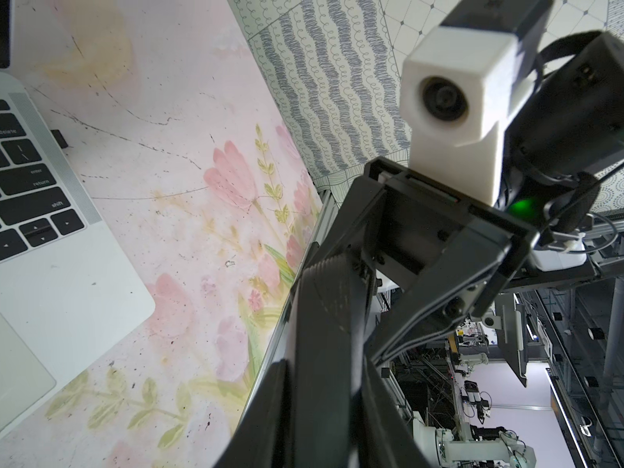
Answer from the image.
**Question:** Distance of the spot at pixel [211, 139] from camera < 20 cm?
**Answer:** nope

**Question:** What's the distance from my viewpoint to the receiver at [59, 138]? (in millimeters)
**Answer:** around 230 mm

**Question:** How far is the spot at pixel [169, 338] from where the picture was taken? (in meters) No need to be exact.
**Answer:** around 0.28 m

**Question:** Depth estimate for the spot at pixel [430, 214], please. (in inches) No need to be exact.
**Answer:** around 6 in

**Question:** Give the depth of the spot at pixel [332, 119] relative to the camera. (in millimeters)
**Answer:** around 646 mm

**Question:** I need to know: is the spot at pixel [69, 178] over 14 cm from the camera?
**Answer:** yep

